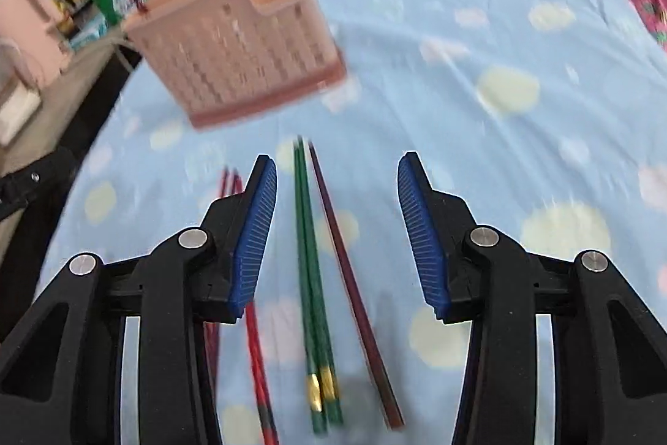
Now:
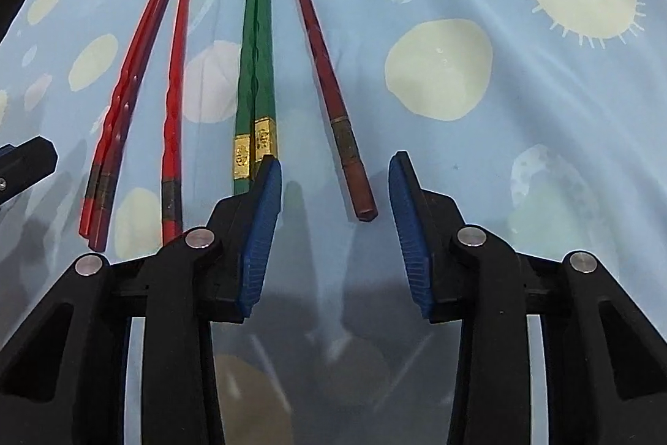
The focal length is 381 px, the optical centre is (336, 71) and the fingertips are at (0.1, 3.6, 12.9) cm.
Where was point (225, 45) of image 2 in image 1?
[288, 303]
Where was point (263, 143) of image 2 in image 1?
[328, 385]
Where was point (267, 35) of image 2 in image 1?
[321, 302]
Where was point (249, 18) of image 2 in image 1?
[304, 281]
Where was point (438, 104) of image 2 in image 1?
[447, 356]
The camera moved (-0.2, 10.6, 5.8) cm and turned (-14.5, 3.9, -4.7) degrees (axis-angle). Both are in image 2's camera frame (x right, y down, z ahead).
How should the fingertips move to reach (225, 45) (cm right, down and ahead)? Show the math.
Same point in image 1: (288, 303)
Lens distortion: too large to triangulate
Depth by eye ≈ 19.2 cm
Right of the camera ≈ -5.8 cm
Down from the camera ≈ -1.4 cm
Offset = (right, down, depth) - fingertips = (-5.8, -1.4, 19.2) - (0.1, 3.6, 12.9) = (-5.9, -5.0, 6.3) cm
If I closed now, would that point be between the fingertips? no
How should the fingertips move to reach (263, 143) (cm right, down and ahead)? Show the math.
Same point in image 1: (328, 385)
Lens distortion: too large to triangulate
Depth by eye ≈ 14.6 cm
Right of the camera = (x - centre x) × depth / focal length = (263 - 336) × 14.6 / 381 = -2.8 cm
Down from the camera = (y - centre y) × depth / focal length = (143 - 71) × 14.6 / 381 = 2.8 cm
Offset = (right, down, depth) - fingertips = (-2.8, 2.8, 14.6) - (0.1, 3.6, 12.9) = (-2.9, -0.8, 1.7) cm
If I closed now, would that point be between the fingertips? no
